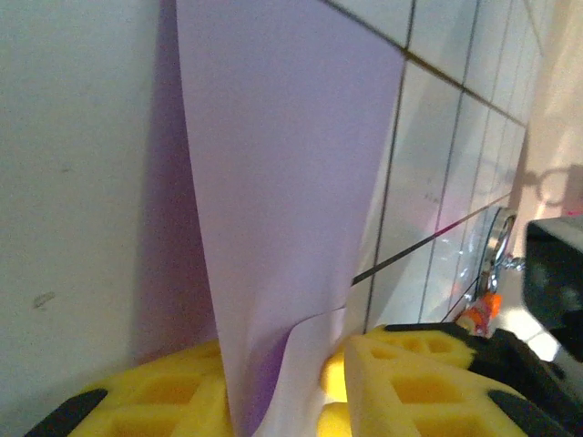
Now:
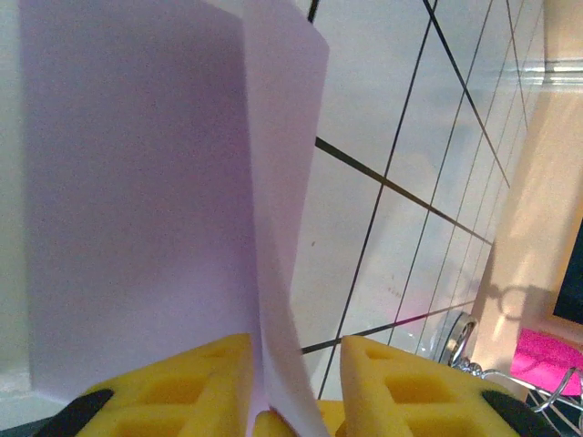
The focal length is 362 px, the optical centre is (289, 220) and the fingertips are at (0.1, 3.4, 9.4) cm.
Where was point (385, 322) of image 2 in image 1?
[426, 235]
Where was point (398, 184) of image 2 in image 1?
[425, 59]
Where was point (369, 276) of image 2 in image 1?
[403, 185]
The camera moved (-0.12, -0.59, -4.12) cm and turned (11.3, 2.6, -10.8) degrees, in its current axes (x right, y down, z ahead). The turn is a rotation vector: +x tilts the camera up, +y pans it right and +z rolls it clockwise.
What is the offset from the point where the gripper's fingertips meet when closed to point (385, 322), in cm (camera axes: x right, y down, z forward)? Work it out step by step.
In image 1: (426, 235)
Lens distortion: small
Without the rotation = (426, 235) rotated by (-11.3, -2.6, 10.8) degrees = (400, 332)
Disparity in x = 400 - 385 = 15 px
Pixels from centre = 400 - 289 = 111 px
Depth = (focal length · move right - pixels from centre · move ahead) / disparity = (362 · (-0.12) - 111 · (-4.12)) / 15 = (-43.44 - (-457.32)) / 15 = 413.88 / 15 = 27.6 cm
Right of the camera = (x - centre x) · depth / focal length = (385 - 289) · 27.6 / 362 = 7.3 cm
Down from the camera = (y - centre y) · depth / focal length = (322 - 220) · 27.6 / 362 = 7.8 cm
From the fingertips = (right, down, depth) - fingertips = (7.3, 7.8, 27.6) - (0.1, 3.4, 9.4) = (7.2, 4.4, 18.2) cm
Between the fingers? no
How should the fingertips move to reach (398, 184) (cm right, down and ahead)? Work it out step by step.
In image 1: (425, 59)
Lens distortion: small
Without the rotation = (425, 59) rotated by (-11.3, -2.6, 10.8) degrees = (419, 164)
Disparity in x = 419 - 398 = 21 px
Pixels from centre = 419 - 289 = 130 px
Depth = (focal length · move right - pixels from centre · move ahead) / disparity = (362 · (-0.12) - 130 · (-4.12)) / 21 = (-43.44 - (-535.6)) / 21 = 492.16 / 21 = 23.4 cm
Right of the camera = (x - centre x) · depth / focal length = (398 - 289) · 23.4 / 362 = 7.0 cm
Down from the camera = (y - centre y) · depth / focal length = (184 - 220) · 23.4 / 362 = -2.3 cm
From the fingertips = (right, down, depth) - fingertips = (7.0, -2.3, 23.4) - (0.1, 3.4, 9.4) = (6.9, -5.7, 14.0) cm
Between the fingers? no
